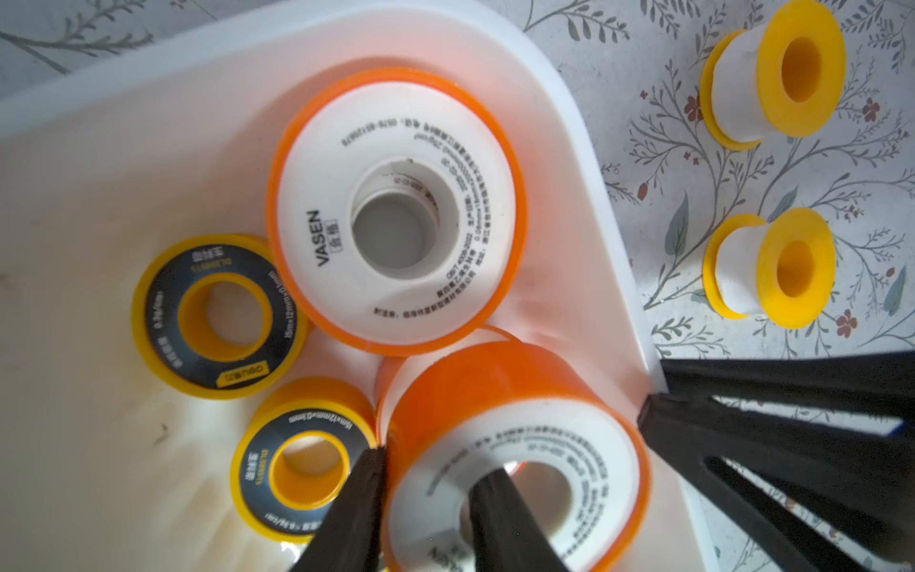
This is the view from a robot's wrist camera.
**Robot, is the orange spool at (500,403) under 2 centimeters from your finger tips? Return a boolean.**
False

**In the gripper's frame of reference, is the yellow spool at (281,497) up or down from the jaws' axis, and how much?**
3.3 centimeters down

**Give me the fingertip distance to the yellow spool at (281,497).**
6.7 centimeters

